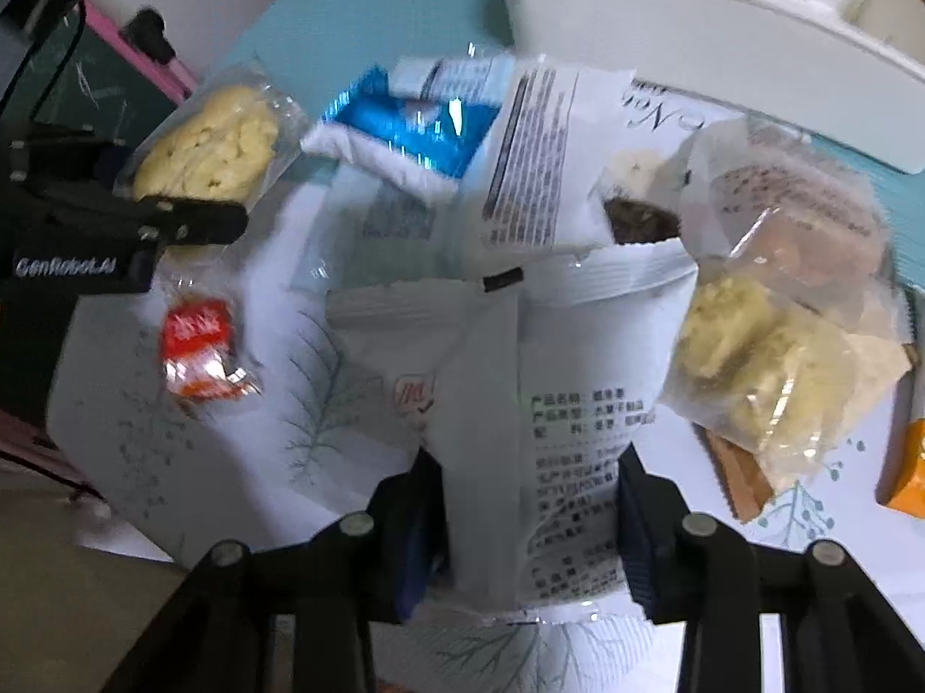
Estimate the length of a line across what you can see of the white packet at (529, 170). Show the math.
Physical size ≈ 4.7 cm
Edges: (471, 164), (597, 179)
Size in pixels = √((597 - 471)² + (179 - 164)²) = 127 px
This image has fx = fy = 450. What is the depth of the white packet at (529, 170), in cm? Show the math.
Depth = focal length × physical size / size in pixels = 450 × 4.7 / 127 = 16.7 cm
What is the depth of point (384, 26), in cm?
27.4
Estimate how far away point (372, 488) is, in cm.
16.7
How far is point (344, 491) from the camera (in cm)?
16.7
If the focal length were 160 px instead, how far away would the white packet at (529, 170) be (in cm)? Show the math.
Depth = focal length × physical size / size in pixels = 160 × 4.7 / 127 = 5.9 cm
